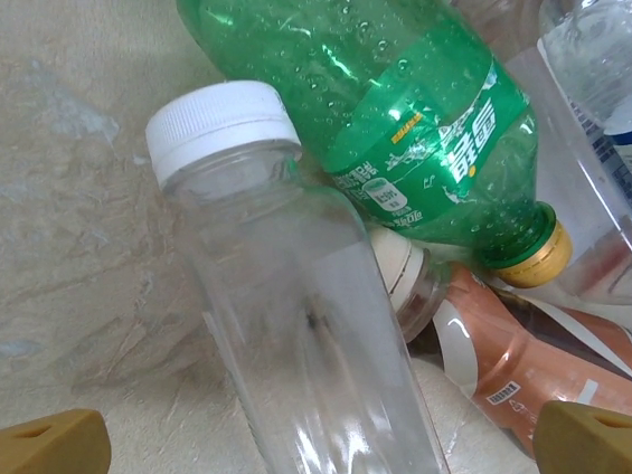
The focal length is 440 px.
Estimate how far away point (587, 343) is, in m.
0.134
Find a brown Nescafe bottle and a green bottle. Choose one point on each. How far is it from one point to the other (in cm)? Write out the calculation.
Brown Nescafe bottle: at (515, 352), depth ~ 13.2 cm
Green bottle: at (401, 101), depth ~ 11.6 cm
Gap in the image plane ~ 8.0 cm
Depth gap = 13.2 - 11.6 = 1.6 cm
Straight-line distance = sqrt(gap in the image plane**2 + depth gap**2) = sqrt(8.0**2 + 1.6**2) = 8.2 cm
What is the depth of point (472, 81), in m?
0.119
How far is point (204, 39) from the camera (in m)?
0.121
